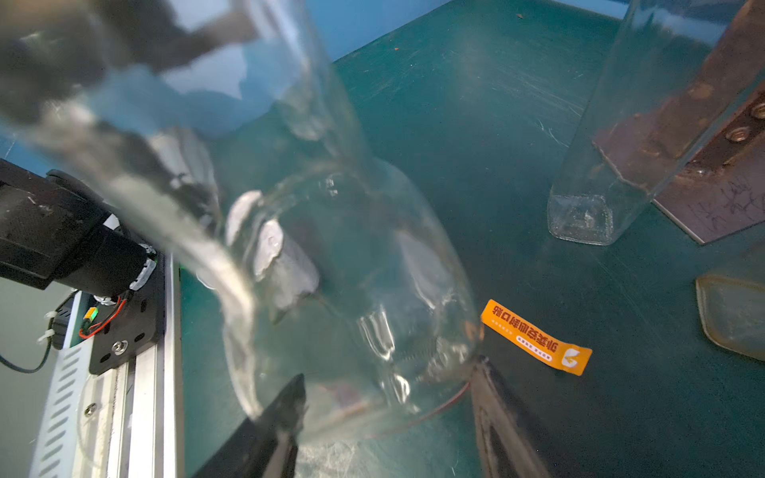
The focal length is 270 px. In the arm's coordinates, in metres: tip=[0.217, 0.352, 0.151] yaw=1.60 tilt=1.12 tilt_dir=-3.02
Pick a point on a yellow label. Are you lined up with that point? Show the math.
Yellow label: at (567, 357)
Spot straight below the gripper: (417, 415)
Error right in the image ≈ 0.115 m
Error up in the image ≈ 0.033 m
Image right, in the arm's axes = (cos(yaw), sin(yaw)) = (cos(1.60), sin(1.60)) = (-0.029, 1.000)
Image up, in the arm's axes = (-sin(yaw), cos(yaw)) = (-1.000, -0.029)
Move = error right × image right + error up × image up = 0.115 × (-0.029, 1.000) + 0.033 × (-1.000, -0.029) = (-0.036, 0.114) m
Goal = tip + move = (0.217, 0.352) + (-0.036, 0.114) = (0.181, 0.466) m
Length of the move = √((-0.036)² + 0.114²) = 0.120 m
Lined up (within 0.02 m)? 0.120 ≥ 0.02, so no
